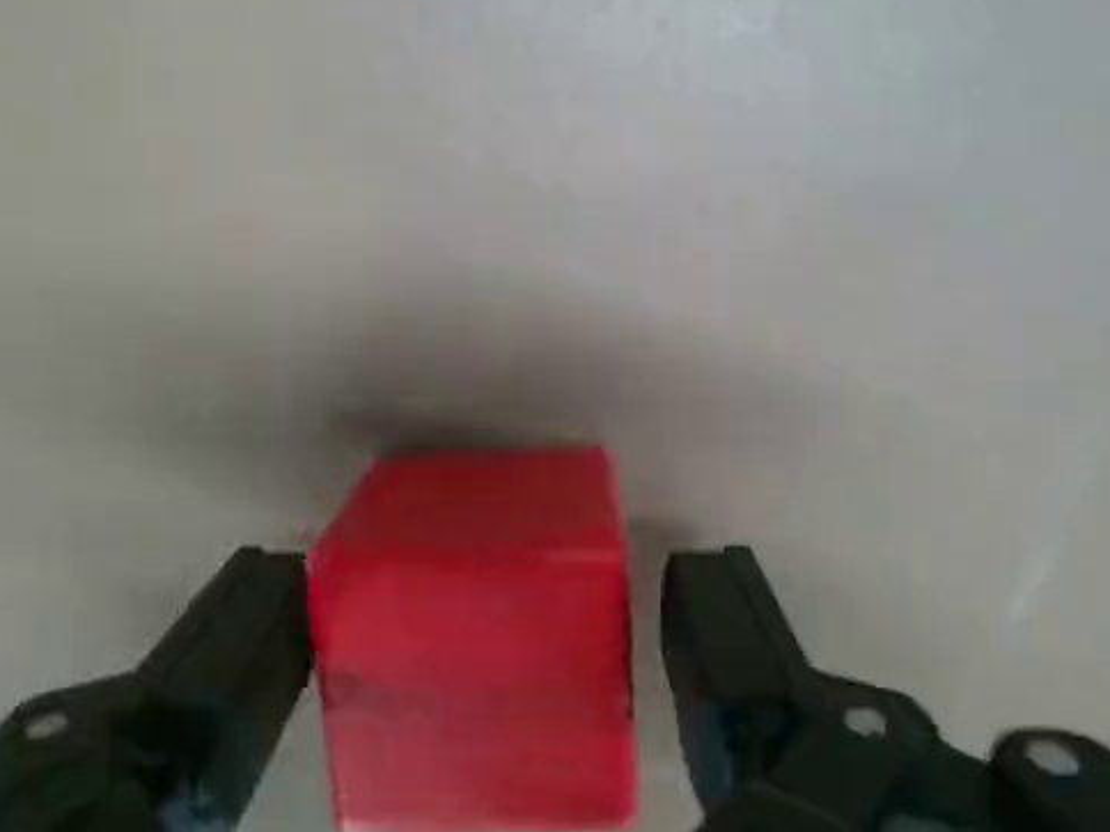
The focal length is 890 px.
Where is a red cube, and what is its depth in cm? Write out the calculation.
Position in the image: (471, 633)
Opposite edges: (316, 647), (628, 636)
Span in the image = sqrt((628 - 316)^2 + (647 - 636)^2) = 312 px
Physical span: about 4.5 cm
Distance from the camera = focal length * physical span / span in the image = 890 * 4.5 / 312 = 12.8 cm
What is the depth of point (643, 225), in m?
0.17
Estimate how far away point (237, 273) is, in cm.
17.5
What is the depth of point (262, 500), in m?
0.18
